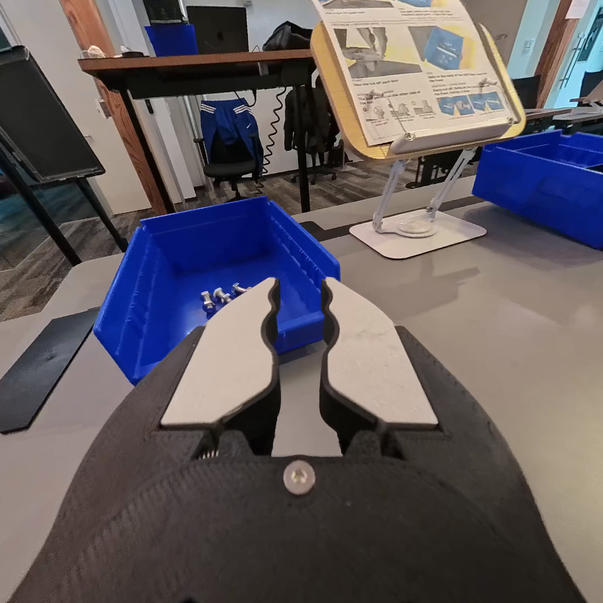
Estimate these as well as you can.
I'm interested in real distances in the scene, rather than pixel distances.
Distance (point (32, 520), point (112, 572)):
25.9 centimeters
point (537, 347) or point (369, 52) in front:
point (537, 347)
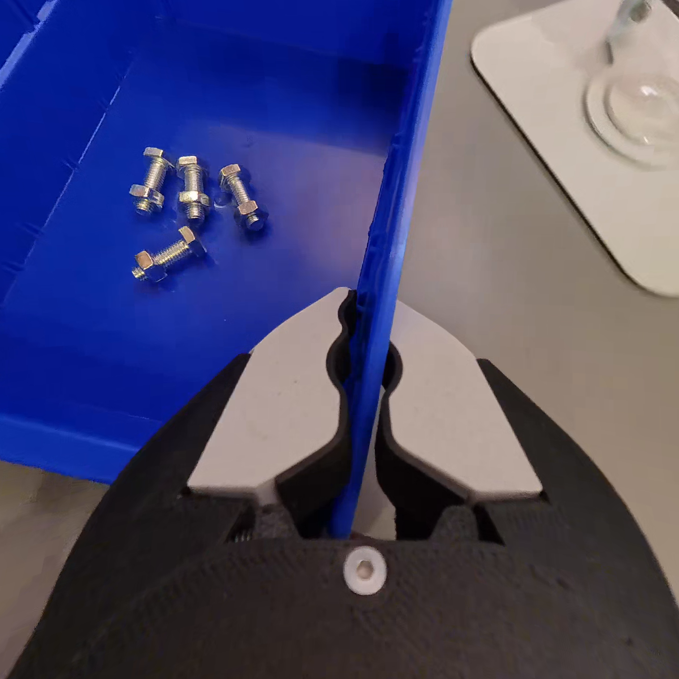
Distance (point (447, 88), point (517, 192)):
9.3 centimeters
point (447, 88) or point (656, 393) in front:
point (656, 393)
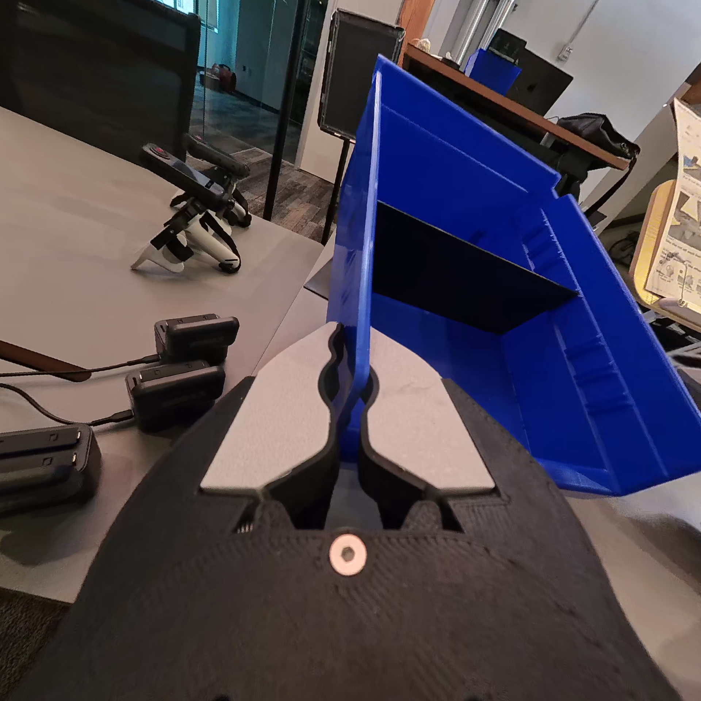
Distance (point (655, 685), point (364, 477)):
5.3 centimeters
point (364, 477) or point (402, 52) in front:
point (364, 477)
